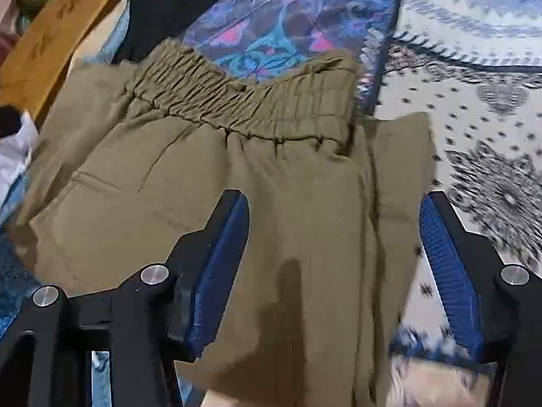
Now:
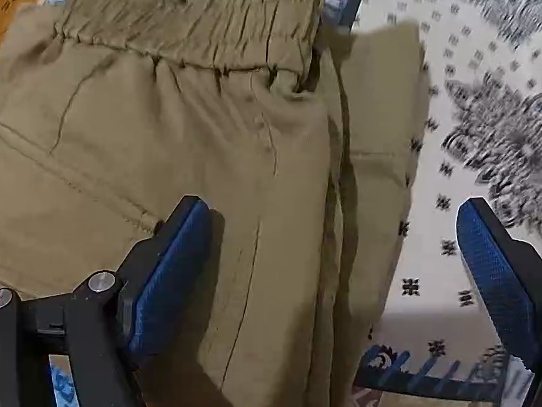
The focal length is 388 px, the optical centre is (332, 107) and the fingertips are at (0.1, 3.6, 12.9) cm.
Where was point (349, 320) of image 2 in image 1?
[382, 316]
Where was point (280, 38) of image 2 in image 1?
[325, 117]
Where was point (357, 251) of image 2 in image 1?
[385, 270]
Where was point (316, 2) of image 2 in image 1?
[350, 91]
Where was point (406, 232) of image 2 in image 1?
[420, 254]
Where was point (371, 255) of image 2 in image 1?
[396, 271]
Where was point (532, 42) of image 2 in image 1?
[516, 114]
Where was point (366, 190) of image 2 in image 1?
[390, 230]
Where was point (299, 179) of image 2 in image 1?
[339, 217]
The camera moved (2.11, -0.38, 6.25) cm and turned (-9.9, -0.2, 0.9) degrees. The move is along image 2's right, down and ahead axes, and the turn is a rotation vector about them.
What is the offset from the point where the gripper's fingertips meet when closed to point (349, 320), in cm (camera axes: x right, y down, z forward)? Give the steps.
Match in image 1: (382, 316)
Lens distortion: significant, but it mostly cancels in the depth
Corrected for the turn = (382, 316) rotated by (9.9, 0.2, -0.9) degrees = (382, 235)
Parallax in y = 235 - 320 = -85 px
Pixels from centre = 235 - 107 = 128 px
Depth = (focal length × move down - pixels from centre × move ahead) / parallax = (388 × (-0.38) - 128 × 6.25) / (-85) = (-147.44 - 800) / (-85) = -947.44 / (-85) = 11.1 cm
Right of the camera ≈ 0.5 cm
Down from the camera ≈ 6.9 cm
Offset = (right, down, depth) - fingertips = (0.5, 6.9, 11.1) - (0.1, 3.6, 12.9) = (0.4, 3.3, -1.8) cm
Between the fingers? no
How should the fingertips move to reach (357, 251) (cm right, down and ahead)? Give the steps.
Match in image 1: (385, 270)
Lens distortion: too large to triangulate
Depth ≈ 12.3 cm
Right of the camera ≈ 0.8 cm
Down from the camera ≈ 4.8 cm
Offset = (right, down, depth) - fingertips = (0.8, 4.8, 12.3) - (0.1, 3.6, 12.9) = (0.7, 1.2, -0.6) cm
Between the fingers? yes
